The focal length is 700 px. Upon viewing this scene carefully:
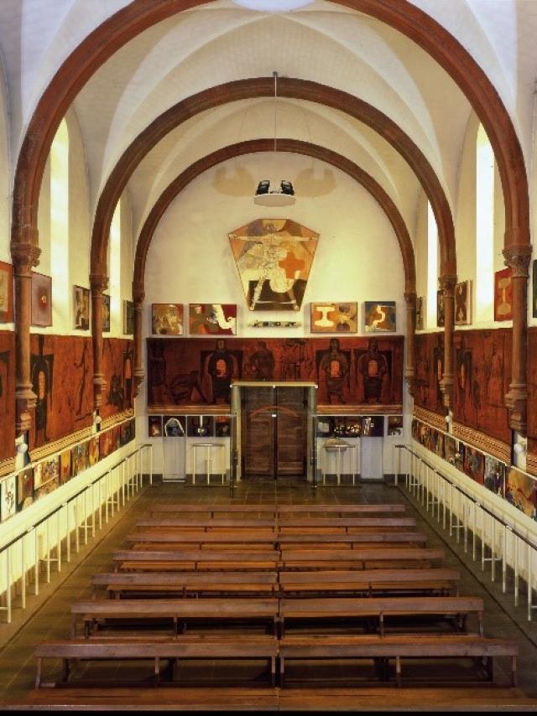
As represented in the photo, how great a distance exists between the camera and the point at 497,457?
12078 millimetres

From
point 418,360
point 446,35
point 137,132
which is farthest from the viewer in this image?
point 418,360

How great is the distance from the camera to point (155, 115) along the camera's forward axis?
1520 cm

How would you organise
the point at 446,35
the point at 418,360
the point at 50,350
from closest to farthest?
1. the point at 446,35
2. the point at 50,350
3. the point at 418,360

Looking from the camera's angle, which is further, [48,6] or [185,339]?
[185,339]

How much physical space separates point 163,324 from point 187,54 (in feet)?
27.4

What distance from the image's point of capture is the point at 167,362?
20.1 meters

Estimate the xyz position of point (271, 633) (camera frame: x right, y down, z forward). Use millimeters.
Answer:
(36, 3421, 8703)

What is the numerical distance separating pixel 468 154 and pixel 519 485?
6978 mm

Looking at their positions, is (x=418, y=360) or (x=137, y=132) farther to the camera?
(x=418, y=360)

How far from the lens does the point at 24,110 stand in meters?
10.4

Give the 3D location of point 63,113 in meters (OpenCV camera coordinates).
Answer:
(-3.18, -3.79, 10.88)

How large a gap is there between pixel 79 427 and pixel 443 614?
831cm

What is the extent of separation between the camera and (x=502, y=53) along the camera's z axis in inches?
402

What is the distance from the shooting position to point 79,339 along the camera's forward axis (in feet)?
46.6

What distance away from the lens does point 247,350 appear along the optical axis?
797 inches

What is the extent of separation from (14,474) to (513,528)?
7.53 m

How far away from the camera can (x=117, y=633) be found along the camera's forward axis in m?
8.22

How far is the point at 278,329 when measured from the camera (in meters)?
20.3

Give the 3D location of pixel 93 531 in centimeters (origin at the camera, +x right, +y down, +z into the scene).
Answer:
(-333, 330, 1334)

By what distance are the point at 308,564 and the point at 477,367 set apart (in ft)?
19.3

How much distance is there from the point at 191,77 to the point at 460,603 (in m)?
12.0

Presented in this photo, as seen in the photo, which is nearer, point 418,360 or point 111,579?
point 111,579
